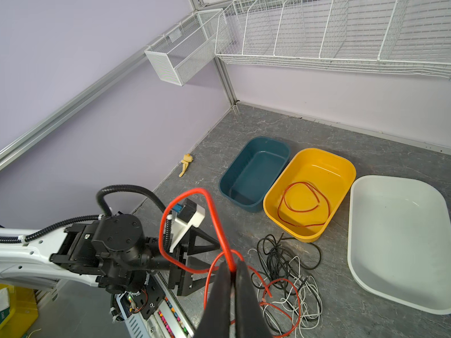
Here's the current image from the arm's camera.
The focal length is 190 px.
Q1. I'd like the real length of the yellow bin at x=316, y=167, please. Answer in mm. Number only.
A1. 243

